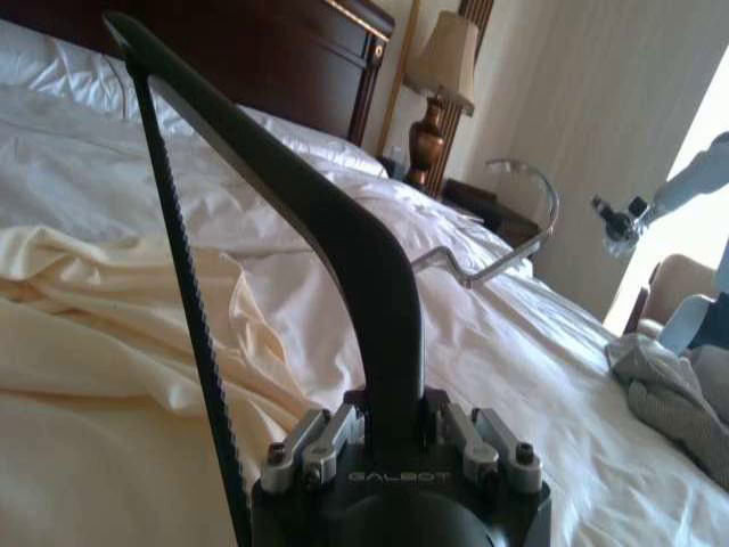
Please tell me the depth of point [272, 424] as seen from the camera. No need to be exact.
32 centimetres
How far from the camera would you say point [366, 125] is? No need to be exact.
212 centimetres
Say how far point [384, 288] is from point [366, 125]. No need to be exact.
204 centimetres
